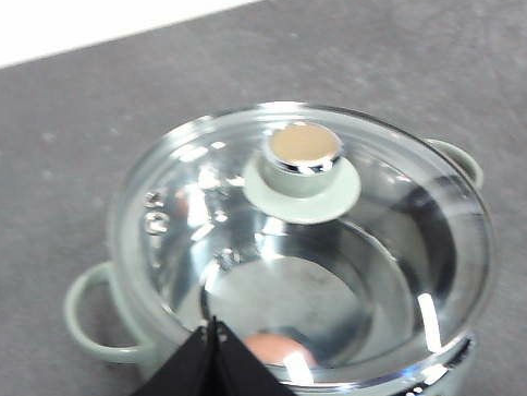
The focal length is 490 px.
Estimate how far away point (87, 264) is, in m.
0.492
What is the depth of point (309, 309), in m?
0.401
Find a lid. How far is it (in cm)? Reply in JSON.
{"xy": [377, 292], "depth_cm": 39.5}
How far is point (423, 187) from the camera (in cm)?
35.3
